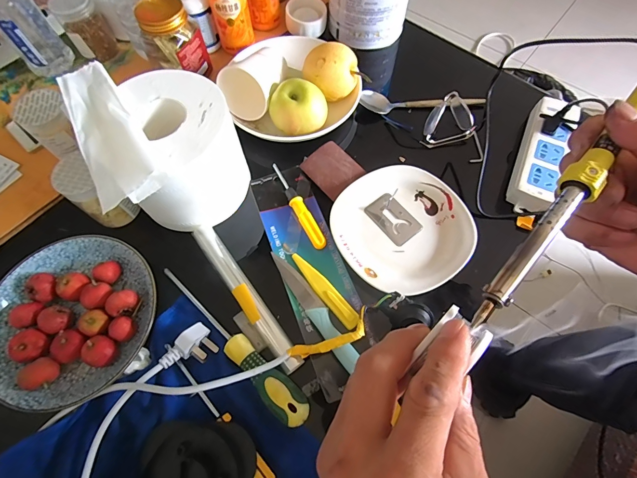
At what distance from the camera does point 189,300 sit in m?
0.384

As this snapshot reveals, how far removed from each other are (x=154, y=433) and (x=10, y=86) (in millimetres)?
558

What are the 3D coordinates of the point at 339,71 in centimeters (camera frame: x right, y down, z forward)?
(2.8, -22.1, 44.5)

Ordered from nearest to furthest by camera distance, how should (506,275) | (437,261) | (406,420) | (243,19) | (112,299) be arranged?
(406,420)
(506,275)
(112,299)
(437,261)
(243,19)

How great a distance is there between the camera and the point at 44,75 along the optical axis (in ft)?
1.727

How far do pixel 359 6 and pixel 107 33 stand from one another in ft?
1.281

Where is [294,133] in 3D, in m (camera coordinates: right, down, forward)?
(-0.032, -0.140, 0.448)

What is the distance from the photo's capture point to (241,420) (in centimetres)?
32.8

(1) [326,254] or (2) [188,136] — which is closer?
(2) [188,136]

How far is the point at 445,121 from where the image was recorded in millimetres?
506

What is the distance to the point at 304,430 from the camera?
1.109ft

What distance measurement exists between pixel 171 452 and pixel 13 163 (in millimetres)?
435

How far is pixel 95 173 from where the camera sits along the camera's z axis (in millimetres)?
321

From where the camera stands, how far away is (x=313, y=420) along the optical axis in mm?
342

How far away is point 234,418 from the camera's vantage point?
32.9 cm

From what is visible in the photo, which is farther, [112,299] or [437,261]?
[437,261]

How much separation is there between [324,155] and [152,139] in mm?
209

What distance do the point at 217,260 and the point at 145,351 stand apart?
0.120 metres

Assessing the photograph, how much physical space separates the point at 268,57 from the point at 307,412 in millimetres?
439

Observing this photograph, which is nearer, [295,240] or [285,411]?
[285,411]

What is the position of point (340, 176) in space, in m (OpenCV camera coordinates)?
(0.029, -0.083, 0.444)

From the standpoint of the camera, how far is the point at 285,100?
1.413 ft

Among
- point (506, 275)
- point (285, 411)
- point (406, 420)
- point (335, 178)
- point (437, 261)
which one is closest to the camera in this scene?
point (406, 420)
